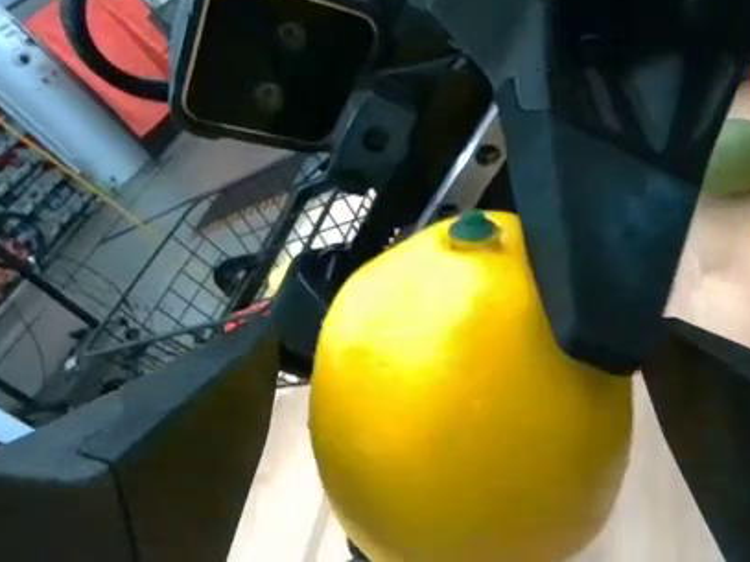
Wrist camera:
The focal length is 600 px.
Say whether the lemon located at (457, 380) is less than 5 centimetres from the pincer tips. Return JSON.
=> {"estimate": true}
